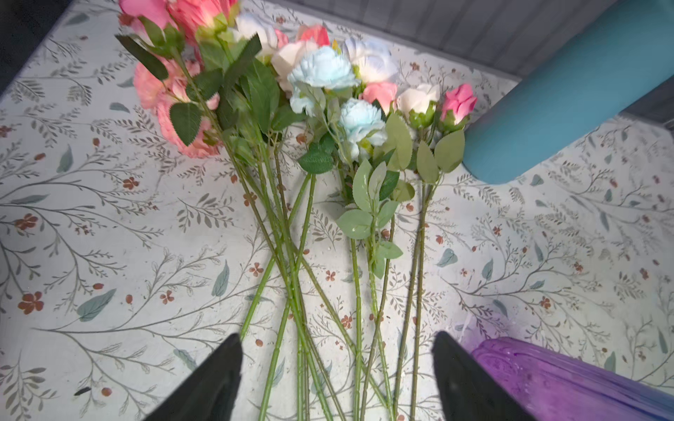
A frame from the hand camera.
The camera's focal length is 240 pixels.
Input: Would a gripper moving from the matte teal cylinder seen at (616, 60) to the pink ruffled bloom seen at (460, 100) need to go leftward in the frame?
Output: yes
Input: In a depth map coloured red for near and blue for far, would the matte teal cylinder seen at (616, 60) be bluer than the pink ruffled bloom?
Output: no
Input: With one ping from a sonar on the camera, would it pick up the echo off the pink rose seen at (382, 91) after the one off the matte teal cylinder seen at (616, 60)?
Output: yes
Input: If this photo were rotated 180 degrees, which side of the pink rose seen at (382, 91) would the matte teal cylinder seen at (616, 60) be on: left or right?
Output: left
